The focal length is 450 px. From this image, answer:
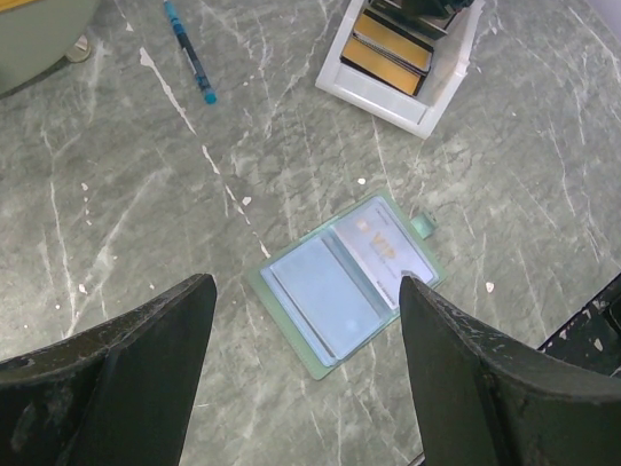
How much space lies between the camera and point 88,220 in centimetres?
35.4

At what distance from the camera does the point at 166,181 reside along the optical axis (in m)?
0.380

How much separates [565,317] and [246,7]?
45.2cm

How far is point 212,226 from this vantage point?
1.239 ft

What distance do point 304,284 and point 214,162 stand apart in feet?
0.438

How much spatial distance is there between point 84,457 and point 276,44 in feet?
1.459

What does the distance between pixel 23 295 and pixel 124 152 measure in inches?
5.28

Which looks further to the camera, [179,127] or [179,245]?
[179,127]

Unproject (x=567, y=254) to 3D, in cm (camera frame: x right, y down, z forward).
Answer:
(27.2, 2.3, 46.4)

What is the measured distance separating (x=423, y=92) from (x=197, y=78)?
8.94 inches

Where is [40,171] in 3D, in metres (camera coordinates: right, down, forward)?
(-0.212, -0.049, 0.357)

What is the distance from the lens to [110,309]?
1.106ft

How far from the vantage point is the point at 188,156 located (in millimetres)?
392

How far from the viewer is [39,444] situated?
6.4 cm

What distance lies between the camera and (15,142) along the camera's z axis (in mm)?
359

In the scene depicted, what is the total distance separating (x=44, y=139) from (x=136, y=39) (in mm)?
128

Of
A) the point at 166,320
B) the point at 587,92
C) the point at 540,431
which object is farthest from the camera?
the point at 587,92

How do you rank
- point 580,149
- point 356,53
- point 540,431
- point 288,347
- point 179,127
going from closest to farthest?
point 540,431 → point 288,347 → point 179,127 → point 356,53 → point 580,149

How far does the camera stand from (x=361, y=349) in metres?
0.377

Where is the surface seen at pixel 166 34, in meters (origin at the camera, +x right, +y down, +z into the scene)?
(-0.136, -0.188, 0.427)

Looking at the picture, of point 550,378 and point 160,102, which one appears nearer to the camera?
point 550,378

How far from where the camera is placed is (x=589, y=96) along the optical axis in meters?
0.557

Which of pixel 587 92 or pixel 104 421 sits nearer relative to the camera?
pixel 104 421
